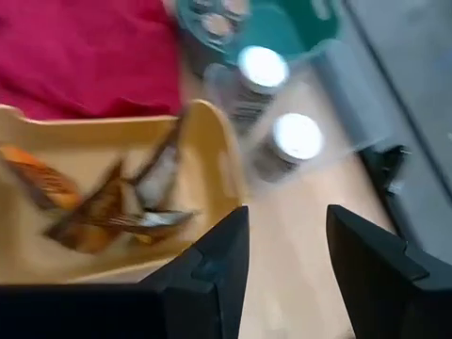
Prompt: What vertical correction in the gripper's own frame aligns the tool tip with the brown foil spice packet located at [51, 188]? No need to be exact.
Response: down by 4 cm

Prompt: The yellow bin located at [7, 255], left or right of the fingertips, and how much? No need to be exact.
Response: left by 22 cm

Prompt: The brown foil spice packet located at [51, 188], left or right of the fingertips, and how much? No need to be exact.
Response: left by 16 cm

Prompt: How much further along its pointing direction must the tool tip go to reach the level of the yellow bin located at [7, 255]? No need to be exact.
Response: 11 cm

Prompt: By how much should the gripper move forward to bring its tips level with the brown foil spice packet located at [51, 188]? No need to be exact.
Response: 11 cm

